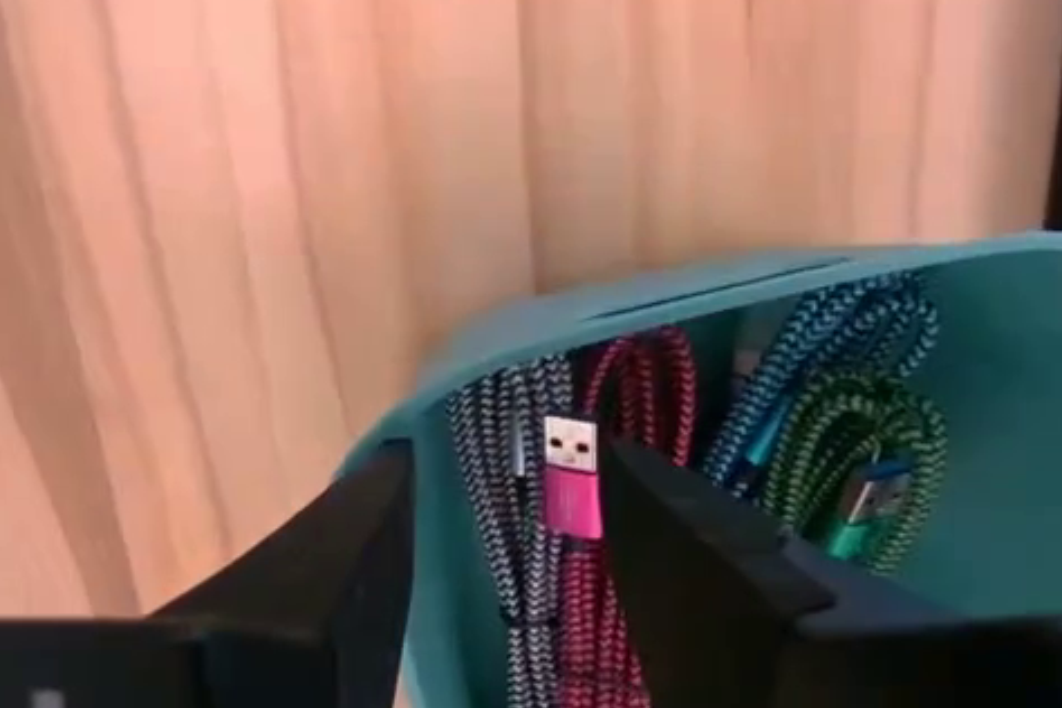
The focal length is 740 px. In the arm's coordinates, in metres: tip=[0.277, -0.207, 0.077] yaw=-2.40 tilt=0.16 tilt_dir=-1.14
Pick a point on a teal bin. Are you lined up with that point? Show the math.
Teal bin: at (991, 359)
Where the gripper would land: (483, 371)
Offset right in the picture ≈ 0.112 m
Offset up in the picture ≈ 0.005 m
Picture right, in the arm's axes = (cos(yaw), sin(yaw)) = (cos(-2.40), sin(-2.40)) = (-0.737, -0.675)
Picture up, in the arm's axes = (-sin(yaw), cos(yaw)) = (0.675, -0.737)
Move = offset right · picture right + offset up · picture up = 0.112 · (-0.737, -0.675) + 0.005 · (0.675, -0.737) = (-0.079, -0.079) m
Goal = tip + move = (0.277, -0.207) + (-0.079, -0.079) = (0.198, -0.286) m
Distance to move = √((-0.079)² + (-0.079)²) = 0.112 m
Lined up (within 0.02 m)? 0.112 ≥ 0.02, so no
